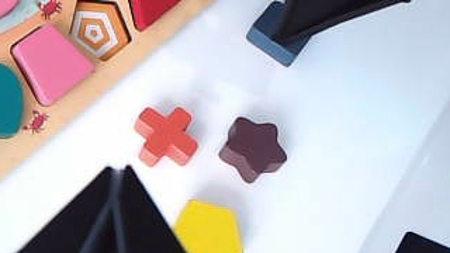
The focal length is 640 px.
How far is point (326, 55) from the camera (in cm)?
42.9
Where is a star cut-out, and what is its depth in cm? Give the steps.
Location: (251, 149)
Edge pixels: (232, 127), (277, 169)
Size in the image = √((277 - 232)² + (169 - 127)²) = 62 px
True size ≈ 3.7 cm
Distance = focal length · true size / size in the image = 640 · 3.7 / 62 = 38.2 cm
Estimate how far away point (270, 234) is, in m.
0.37
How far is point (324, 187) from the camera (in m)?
0.39
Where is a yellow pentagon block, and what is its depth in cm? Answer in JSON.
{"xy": [207, 232], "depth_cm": 34.6}
